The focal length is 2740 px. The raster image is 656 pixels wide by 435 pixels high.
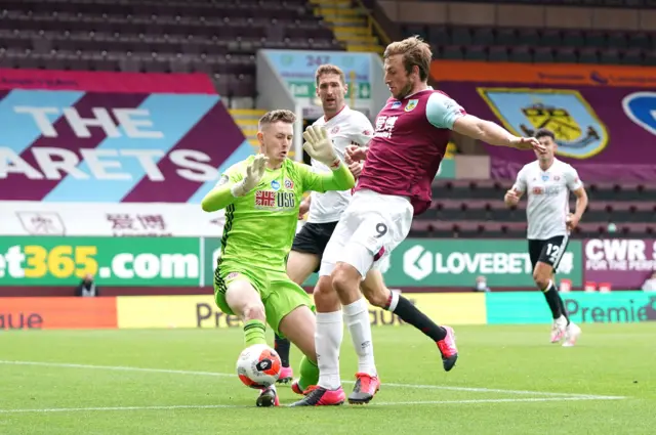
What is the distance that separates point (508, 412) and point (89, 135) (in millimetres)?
47189

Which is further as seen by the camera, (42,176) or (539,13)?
(539,13)

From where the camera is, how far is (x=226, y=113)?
6462 cm

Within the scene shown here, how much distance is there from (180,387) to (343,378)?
7.88ft

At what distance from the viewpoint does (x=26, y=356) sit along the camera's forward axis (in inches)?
1105

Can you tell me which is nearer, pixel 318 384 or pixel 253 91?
pixel 318 384

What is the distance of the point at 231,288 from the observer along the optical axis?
55.3 ft

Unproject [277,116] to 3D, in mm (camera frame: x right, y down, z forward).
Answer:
(-319, -639, 17250)

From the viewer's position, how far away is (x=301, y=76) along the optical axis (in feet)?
218

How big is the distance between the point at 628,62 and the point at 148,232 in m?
22.1

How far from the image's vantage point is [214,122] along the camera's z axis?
2525 inches

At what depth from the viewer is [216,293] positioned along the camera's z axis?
17.4 m

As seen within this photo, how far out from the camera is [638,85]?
73625 mm

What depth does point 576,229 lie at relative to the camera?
60500mm

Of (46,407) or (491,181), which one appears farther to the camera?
(491,181)

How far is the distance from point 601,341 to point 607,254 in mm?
23767

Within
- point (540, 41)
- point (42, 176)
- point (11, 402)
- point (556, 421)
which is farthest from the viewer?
point (540, 41)

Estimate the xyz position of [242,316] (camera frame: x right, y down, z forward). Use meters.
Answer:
(-0.52, 0.60, 16.67)

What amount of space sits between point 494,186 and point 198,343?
29.8 m

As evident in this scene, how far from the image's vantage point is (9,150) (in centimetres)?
6009

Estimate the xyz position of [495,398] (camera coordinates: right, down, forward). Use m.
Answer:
(1.06, 1.14, 17.28)

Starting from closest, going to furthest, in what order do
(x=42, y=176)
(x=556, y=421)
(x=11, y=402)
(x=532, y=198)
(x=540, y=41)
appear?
(x=556, y=421), (x=11, y=402), (x=532, y=198), (x=42, y=176), (x=540, y=41)

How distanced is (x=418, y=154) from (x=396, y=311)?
347 centimetres
